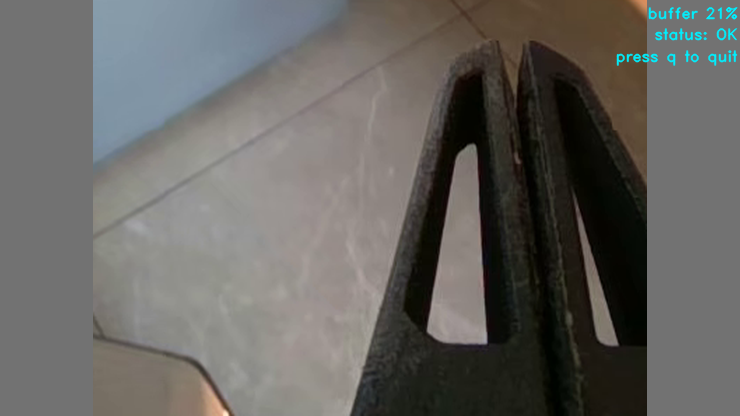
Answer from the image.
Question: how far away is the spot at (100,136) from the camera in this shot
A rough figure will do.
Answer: approximately 109 cm

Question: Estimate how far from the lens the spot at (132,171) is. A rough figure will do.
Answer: approximately 116 cm

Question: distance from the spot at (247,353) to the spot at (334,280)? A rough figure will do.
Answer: approximately 13 cm

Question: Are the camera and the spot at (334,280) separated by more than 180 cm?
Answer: nope

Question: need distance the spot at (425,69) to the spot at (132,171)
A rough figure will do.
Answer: approximately 40 cm

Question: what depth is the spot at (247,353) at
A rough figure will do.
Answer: approximately 109 cm

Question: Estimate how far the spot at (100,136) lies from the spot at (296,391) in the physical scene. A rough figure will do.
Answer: approximately 38 cm

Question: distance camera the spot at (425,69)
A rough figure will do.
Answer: approximately 121 cm

